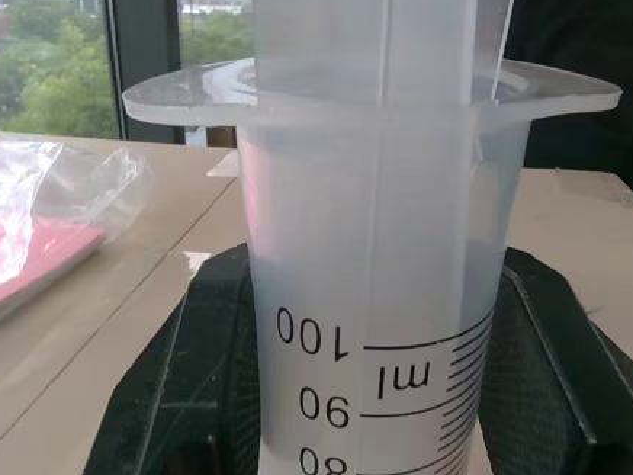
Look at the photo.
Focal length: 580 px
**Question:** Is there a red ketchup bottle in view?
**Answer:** no

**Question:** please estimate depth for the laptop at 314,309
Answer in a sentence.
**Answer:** The camera can't see the laptop from here.

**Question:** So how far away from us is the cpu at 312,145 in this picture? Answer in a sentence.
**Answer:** I can't see the cpu here.

**Question:** From this vantage point, how far off is the syringe at 370,313? Answer in a sentence.
**Answer:** The syringe at 370,313 lies at roughly 6.8 cm from the camera.

